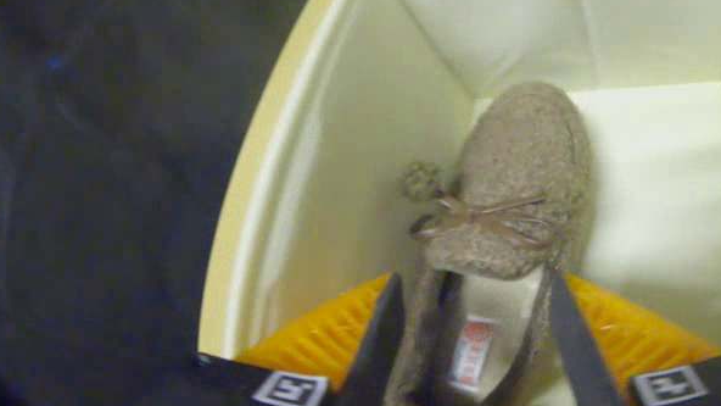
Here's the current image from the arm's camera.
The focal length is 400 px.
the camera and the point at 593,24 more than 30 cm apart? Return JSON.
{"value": false}
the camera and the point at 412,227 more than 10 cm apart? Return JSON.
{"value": true}
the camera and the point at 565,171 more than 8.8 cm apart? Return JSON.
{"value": true}
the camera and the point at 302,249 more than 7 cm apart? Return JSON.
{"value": true}
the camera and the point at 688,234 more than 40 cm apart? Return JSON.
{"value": false}
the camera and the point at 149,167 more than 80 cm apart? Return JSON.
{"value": false}
